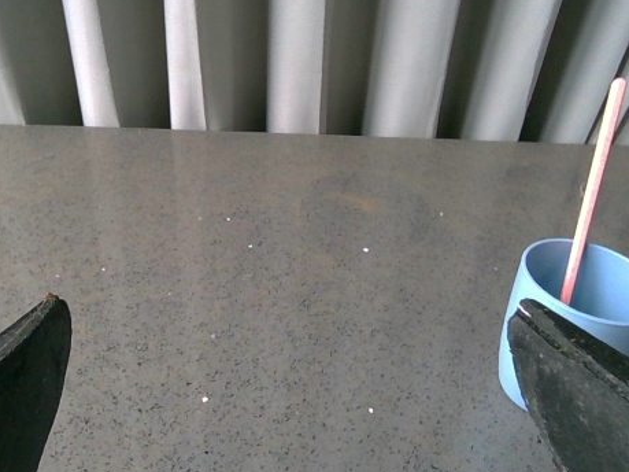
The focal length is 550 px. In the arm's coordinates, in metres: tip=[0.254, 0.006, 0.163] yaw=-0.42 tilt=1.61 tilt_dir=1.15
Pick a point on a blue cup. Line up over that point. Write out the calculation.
Blue cup: at (617, 302)
Where the gripper would land: below the image
Offset right in the image ~ 0.241 m
Offset up in the image ~ 0.198 m
Image right, in the arm's axes = (cos(yaw), sin(yaw)) = (cos(-0.42), sin(-0.42)) = (0.913, -0.408)
Image up, in the arm's axes = (-sin(yaw), cos(yaw)) = (0.408, 0.913)
Move = offset right * image right + offset up * image up = 0.241 * (0.913, -0.408) + 0.198 * (0.408, 0.913) = (0.301, 0.082) m
Goal = tip + move = (0.254, 0.006) + (0.301, 0.082) = (0.555, 0.088) m
Length of the move = sqrt(0.301**2 + 0.082**2) = 0.312 m
Lined up to begin with (within 0.02 m)? 0.312 >= 0.02, so no
